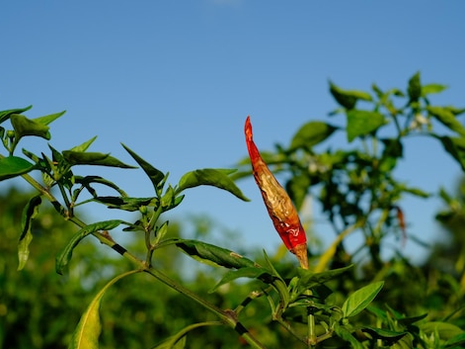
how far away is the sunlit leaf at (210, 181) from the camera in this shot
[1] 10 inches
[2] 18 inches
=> 2
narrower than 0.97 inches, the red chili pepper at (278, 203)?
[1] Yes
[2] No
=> 1
